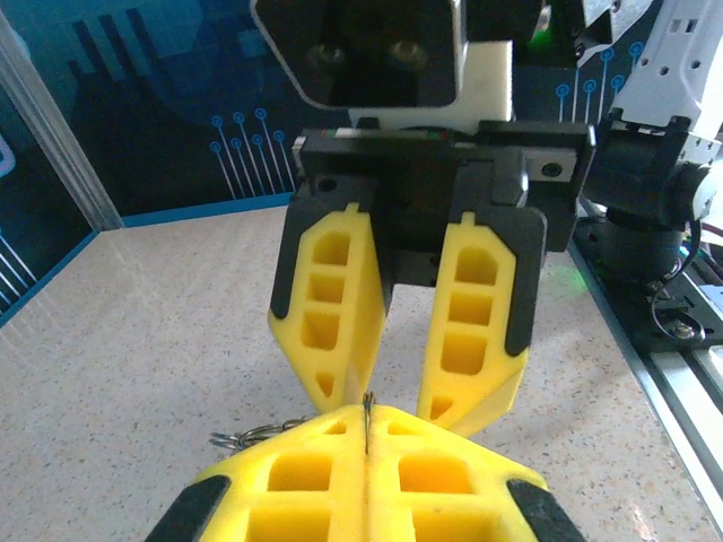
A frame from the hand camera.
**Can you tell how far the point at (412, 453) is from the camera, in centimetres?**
7.1 cm

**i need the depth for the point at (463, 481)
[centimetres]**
6.8 cm

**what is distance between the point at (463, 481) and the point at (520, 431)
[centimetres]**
27.8 cm

